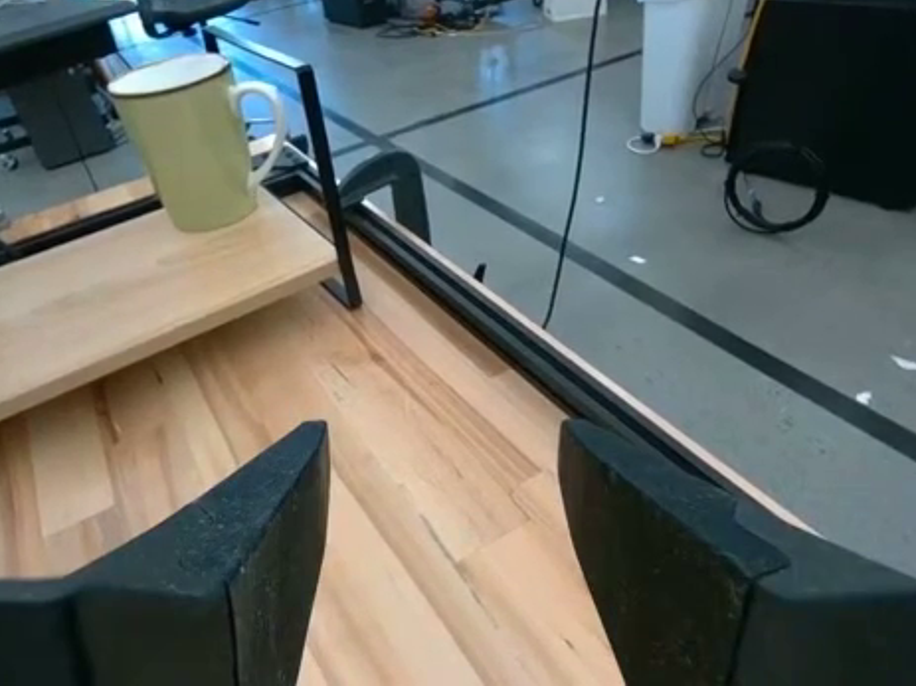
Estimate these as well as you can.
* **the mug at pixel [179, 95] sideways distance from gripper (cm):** left: 16.0
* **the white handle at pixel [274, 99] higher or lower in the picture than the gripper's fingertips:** higher
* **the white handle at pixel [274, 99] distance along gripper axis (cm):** 35.1
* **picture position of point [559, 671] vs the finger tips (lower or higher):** lower
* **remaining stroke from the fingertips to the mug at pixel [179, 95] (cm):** 38.3
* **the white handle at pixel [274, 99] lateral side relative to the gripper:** left
